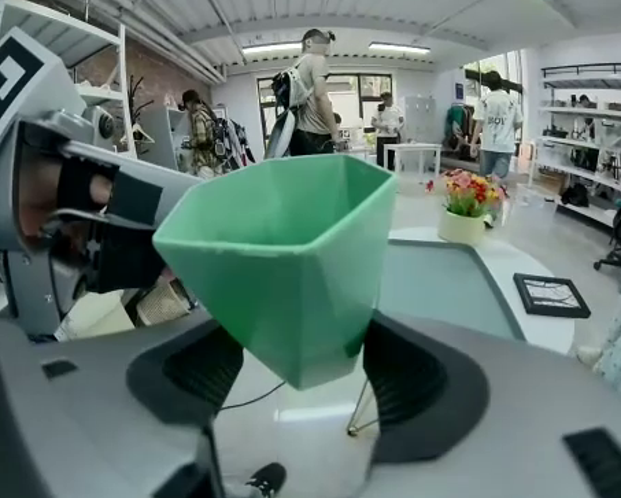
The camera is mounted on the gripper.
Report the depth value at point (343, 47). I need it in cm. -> 292.3 centimetres
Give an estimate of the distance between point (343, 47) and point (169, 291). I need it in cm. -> 489.4 centimetres
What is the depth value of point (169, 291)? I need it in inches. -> 41.5 inches
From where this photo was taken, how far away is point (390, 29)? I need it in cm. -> 204.1 centimetres
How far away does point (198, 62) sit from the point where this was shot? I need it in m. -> 2.313 metres
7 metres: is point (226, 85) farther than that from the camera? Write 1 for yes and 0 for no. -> 0
